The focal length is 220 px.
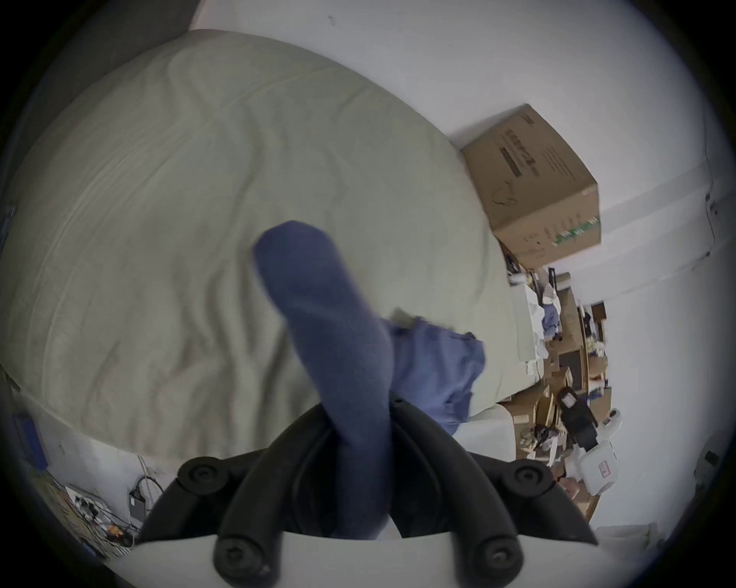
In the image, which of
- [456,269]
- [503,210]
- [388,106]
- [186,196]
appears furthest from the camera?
[503,210]

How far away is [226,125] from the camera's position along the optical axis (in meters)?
0.230

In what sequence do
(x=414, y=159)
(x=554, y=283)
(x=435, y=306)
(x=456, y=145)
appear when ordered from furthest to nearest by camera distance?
1. (x=554, y=283)
2. (x=456, y=145)
3. (x=414, y=159)
4. (x=435, y=306)

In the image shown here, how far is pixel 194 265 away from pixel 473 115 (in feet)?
4.205

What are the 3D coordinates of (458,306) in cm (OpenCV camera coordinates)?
(19.2, 2.6, 43.7)

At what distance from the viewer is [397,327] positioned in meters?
0.315

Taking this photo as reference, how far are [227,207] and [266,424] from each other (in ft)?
0.817

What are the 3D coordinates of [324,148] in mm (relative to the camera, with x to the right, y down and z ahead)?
(-80, -267, 337)

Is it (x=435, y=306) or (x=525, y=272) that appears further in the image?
(x=525, y=272)

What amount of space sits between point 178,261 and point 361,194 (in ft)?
0.977

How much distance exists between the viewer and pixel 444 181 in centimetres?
61.7

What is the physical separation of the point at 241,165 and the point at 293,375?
28.3 centimetres

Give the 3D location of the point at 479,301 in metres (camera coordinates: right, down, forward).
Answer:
(0.283, 0.019, 0.508)

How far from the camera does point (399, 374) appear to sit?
10.46 inches

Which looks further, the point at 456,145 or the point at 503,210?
the point at 456,145

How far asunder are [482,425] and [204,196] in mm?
656

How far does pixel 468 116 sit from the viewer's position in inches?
31.09

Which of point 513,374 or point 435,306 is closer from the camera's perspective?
point 435,306

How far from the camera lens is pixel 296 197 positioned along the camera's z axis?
0.906ft

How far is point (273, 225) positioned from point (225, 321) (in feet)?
0.424

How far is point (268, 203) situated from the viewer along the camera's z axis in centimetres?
24.9

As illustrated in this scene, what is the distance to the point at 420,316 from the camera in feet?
1.172

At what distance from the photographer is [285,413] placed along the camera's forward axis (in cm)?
19.4
